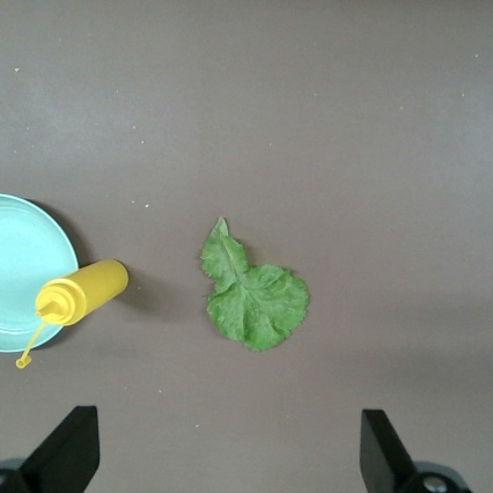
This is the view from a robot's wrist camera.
**Trimming a strip off just one side edge, which side, left or right, would you crop to cut out the yellow squeeze bottle @ 68,297 but keep the green lettuce leaf?
A) right
B) left**
B)

**When swapping the green lettuce leaf and the yellow squeeze bottle @ 68,297, which object travels toward the right of the frame: the green lettuce leaf or the yellow squeeze bottle @ 68,297?
A) the yellow squeeze bottle
B) the green lettuce leaf**
A)

